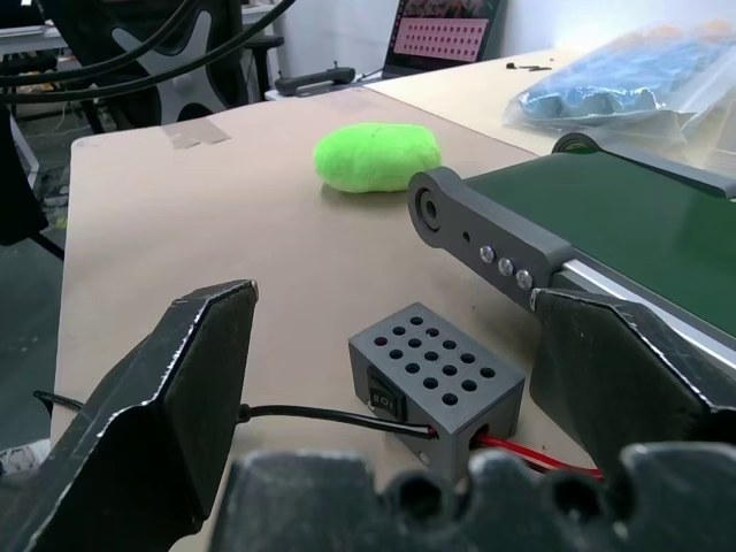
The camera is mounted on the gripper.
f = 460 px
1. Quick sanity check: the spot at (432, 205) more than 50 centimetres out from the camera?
nope
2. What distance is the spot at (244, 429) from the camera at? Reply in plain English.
The spot at (244, 429) sits about 20.0 centimetres away.
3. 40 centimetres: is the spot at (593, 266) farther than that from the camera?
nope
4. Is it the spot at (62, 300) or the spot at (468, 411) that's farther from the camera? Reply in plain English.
The more distant is the spot at (62, 300).
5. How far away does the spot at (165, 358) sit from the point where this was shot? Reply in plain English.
Around 6.4 centimetres.
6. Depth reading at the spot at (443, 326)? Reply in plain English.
19.9 centimetres or so.
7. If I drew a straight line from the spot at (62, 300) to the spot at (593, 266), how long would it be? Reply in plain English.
I'd say 31.0 centimetres.
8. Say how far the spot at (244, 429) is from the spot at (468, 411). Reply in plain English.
They're about 10.0 centimetres apart.
